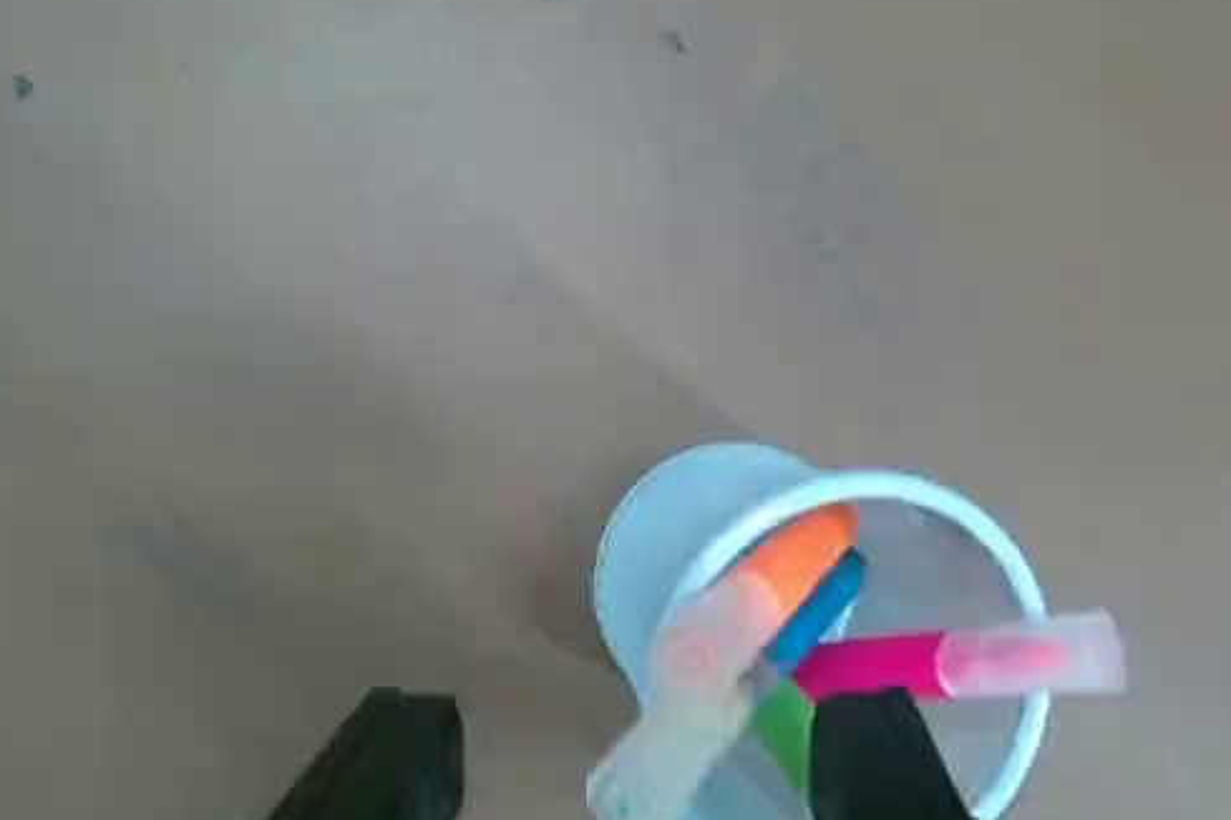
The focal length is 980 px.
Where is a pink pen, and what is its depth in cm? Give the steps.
Position in the image: (1068, 655)
Opposite edges: (954, 632), (961, 695)
Span in pixels = √((961 - 954)² + (695 - 632)²) = 63 px
Physical span ≈ 1.3 cm
Depth = focal length · physical span / span in pixels = 980 · 1.3 / 63 = 20.2 cm
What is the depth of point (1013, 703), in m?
0.213
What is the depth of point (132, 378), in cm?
24.2
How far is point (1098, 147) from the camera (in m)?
0.309
